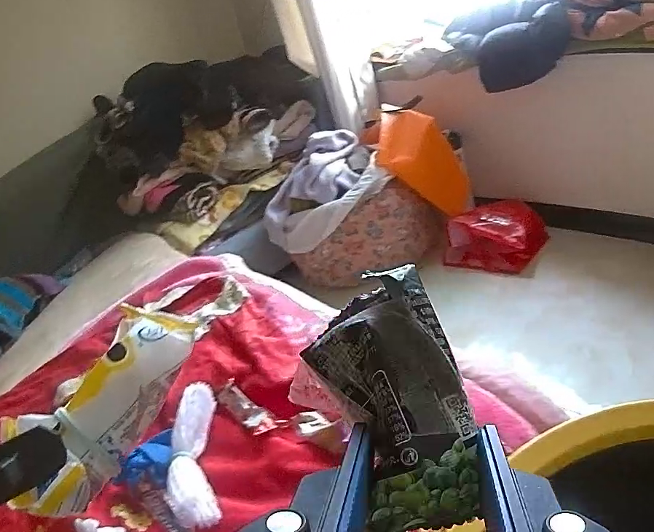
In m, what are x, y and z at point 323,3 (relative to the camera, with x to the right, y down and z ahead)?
(-0.074, -1.119, 1.678)

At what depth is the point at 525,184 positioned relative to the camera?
1.527 meters

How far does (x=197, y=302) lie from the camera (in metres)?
0.723

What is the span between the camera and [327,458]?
12.78 inches

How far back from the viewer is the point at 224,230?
5.953 ft

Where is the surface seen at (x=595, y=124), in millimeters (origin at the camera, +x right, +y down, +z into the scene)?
(814, -481, 1185)

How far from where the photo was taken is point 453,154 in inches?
60.79

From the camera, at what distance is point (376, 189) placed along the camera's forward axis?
147.9 cm

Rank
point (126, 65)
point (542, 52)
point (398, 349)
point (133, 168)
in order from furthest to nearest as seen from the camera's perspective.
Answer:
point (126, 65) → point (133, 168) → point (542, 52) → point (398, 349)

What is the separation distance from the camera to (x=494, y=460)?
91 millimetres

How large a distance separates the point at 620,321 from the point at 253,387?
1006mm

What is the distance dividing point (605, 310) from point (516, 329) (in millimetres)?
261

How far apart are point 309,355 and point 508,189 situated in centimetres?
164.9

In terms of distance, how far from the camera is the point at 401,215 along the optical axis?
61.04 inches

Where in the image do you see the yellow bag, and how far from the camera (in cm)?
[127,386], 15.4 cm

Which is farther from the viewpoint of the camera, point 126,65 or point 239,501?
point 126,65

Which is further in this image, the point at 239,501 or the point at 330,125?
the point at 330,125

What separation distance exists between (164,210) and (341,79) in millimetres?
913
